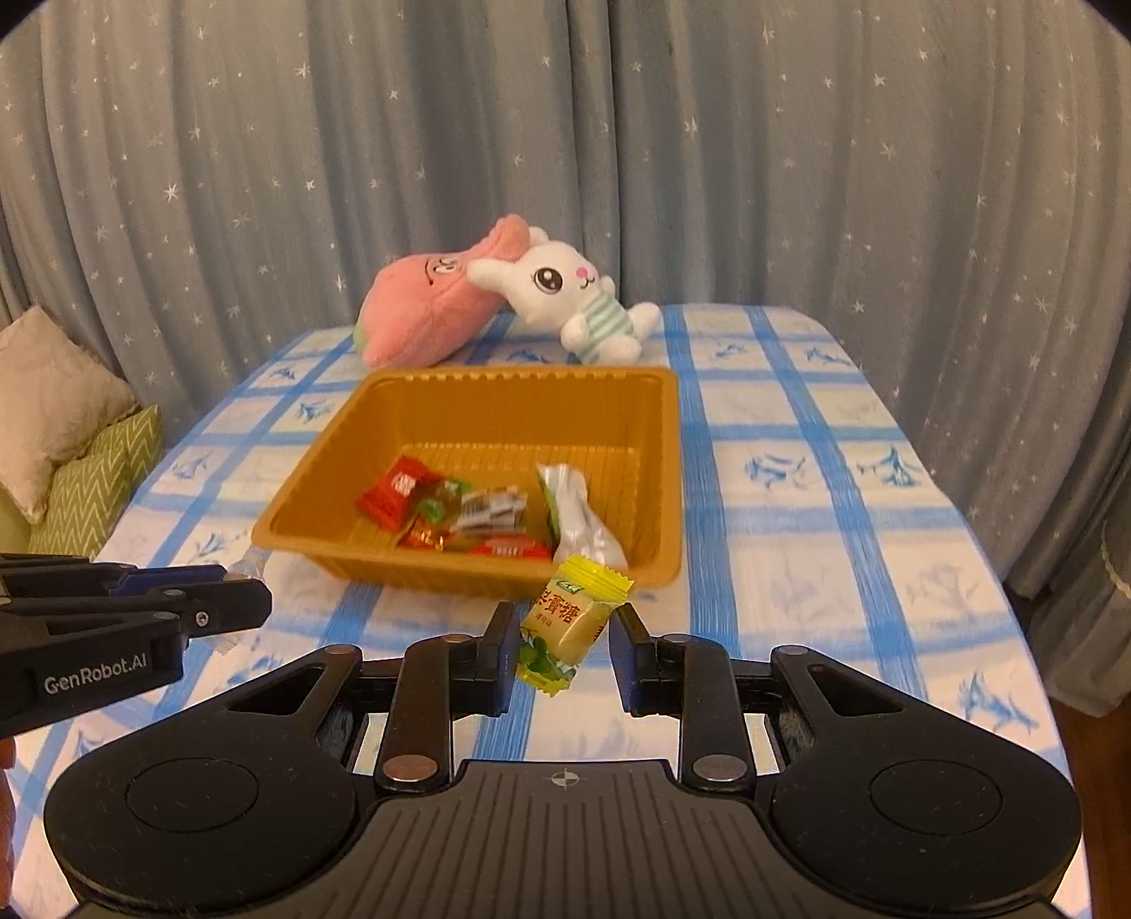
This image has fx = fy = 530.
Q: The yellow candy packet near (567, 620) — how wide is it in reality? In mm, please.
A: Probably around 19 millimeters.
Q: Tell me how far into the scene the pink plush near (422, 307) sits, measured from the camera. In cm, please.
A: About 51.9 centimeters from the camera.
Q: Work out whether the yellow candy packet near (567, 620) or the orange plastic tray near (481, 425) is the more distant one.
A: The farther one is the orange plastic tray.
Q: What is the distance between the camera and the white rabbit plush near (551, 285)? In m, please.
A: Looks like 0.480 meters.
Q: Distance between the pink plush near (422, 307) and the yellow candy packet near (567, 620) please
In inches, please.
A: Approximately 18.4 inches.
